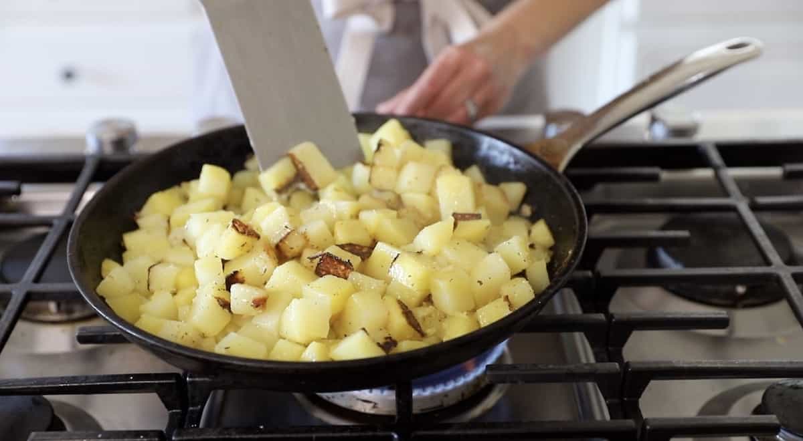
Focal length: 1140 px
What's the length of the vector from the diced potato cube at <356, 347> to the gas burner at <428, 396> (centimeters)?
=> I get 7.8 centimeters.
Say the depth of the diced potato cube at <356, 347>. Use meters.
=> Approximately 0.609 meters.
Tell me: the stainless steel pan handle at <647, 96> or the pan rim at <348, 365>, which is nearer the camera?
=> The pan rim, by the look of it.
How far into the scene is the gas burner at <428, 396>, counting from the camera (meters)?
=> Its depth is about 0.665 meters.
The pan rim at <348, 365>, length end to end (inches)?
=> Around 10.4 inches long.
